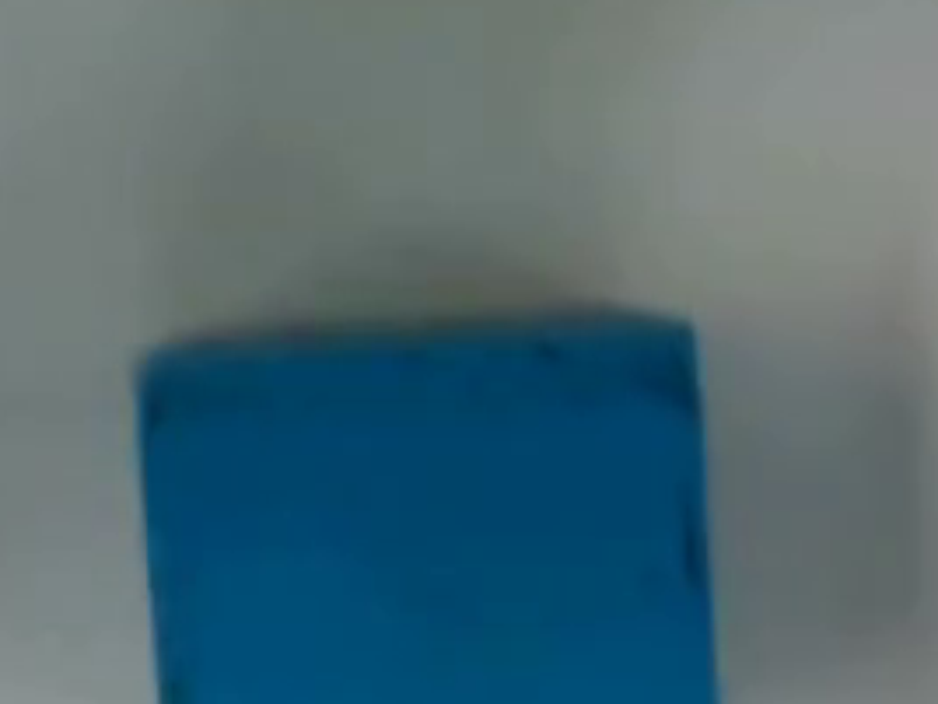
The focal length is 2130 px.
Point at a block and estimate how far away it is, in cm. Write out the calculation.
Location: (425, 597)
Edges: (151, 620), (707, 585)
Size in the image = sqrt((707 - 151)^2 + (620 - 585)^2) = 557 px
Actual size: about 5.1 cm
Depth = focal length * actual size / size in the image = 2130 * 5.1 / 557 = 19.5 cm
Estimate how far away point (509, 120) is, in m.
0.248
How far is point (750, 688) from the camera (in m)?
0.246
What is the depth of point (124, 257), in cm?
24.8
